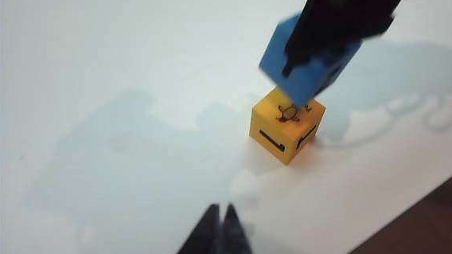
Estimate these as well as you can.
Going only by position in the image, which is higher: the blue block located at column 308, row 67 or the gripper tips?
the blue block located at column 308, row 67
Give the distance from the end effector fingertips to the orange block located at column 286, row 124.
~236 mm
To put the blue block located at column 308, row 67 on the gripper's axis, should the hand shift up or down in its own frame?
down
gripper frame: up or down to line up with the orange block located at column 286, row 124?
down
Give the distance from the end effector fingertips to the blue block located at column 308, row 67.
~182 mm
